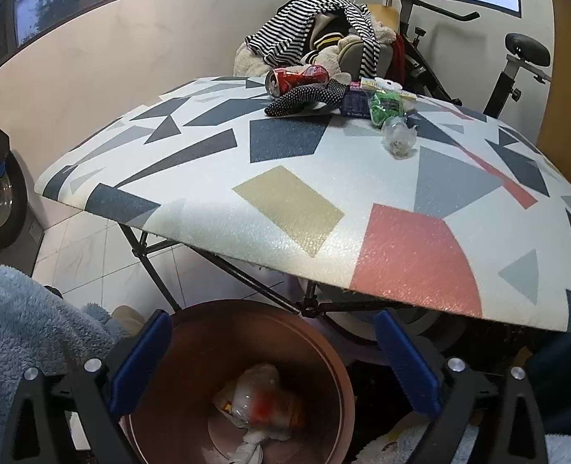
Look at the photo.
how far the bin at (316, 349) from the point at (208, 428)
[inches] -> 12in
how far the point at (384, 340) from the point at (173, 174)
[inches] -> 9in
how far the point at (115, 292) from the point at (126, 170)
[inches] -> 26in
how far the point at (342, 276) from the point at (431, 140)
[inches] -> 9in
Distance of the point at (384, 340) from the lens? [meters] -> 0.10m
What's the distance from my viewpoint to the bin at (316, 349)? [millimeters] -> 254mm
